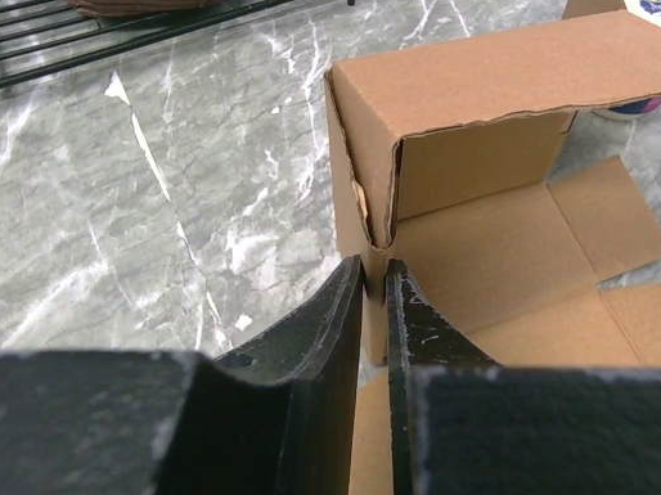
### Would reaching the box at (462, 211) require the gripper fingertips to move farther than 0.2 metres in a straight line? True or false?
False

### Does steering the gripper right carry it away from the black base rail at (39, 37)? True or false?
True

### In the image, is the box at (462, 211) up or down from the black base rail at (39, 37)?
Down

